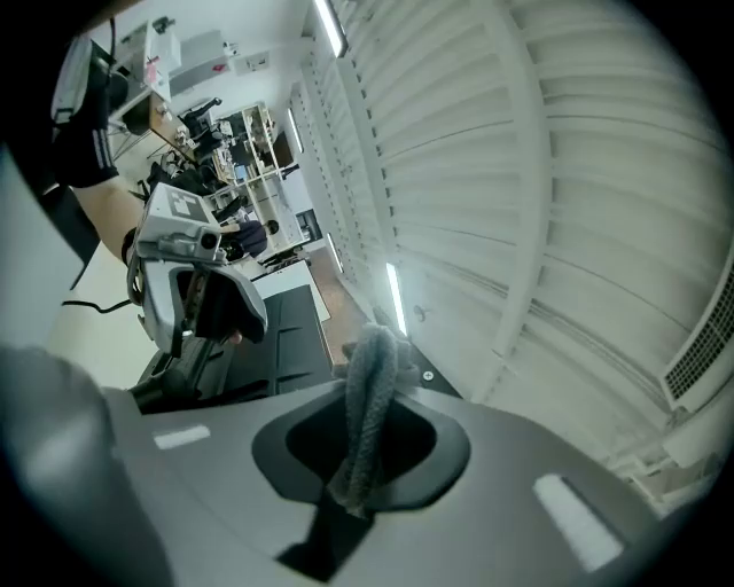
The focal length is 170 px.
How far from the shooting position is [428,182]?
52.84 inches

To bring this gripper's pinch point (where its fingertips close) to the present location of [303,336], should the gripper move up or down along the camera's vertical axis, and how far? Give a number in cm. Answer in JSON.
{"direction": "down", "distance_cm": 4.8}

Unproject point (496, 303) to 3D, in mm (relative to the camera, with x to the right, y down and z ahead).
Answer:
(1018, 69, 1198)

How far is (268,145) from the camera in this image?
334.9 centimetres

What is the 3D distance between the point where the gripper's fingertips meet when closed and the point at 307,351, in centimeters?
28.5

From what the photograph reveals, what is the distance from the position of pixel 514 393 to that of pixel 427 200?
6.582 feet

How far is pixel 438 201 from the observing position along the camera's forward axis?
1342 mm

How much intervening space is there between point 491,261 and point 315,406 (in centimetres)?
143.3

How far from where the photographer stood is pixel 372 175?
73.06 inches

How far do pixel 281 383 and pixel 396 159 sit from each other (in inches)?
81.47

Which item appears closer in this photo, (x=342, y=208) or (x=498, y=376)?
(x=498, y=376)

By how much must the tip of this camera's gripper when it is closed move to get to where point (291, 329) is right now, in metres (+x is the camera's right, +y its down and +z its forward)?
(-0.191, 0.038, 0.320)

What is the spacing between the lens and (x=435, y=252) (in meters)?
1.696

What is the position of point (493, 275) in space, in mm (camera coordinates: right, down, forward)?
(947, -142, 1138)

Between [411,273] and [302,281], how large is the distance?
5.329 feet

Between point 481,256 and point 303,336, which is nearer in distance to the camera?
point 303,336

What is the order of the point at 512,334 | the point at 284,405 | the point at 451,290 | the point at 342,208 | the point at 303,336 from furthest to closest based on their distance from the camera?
the point at 342,208, the point at 451,290, the point at 512,334, the point at 303,336, the point at 284,405

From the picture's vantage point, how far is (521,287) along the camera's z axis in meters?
0.846

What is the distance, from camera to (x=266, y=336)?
1.327 feet

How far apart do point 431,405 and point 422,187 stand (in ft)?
5.860

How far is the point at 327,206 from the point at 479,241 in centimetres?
450.3

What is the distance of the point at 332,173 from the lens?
2.998 meters

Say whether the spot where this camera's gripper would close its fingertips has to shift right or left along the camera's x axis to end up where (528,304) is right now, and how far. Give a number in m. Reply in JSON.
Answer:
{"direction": "right", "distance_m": 1.048}

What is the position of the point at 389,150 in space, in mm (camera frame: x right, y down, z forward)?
(231, -1560, 1557)

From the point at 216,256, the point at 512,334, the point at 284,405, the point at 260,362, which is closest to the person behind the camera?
the point at 284,405

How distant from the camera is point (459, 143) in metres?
0.891

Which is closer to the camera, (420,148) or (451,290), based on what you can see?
(420,148)
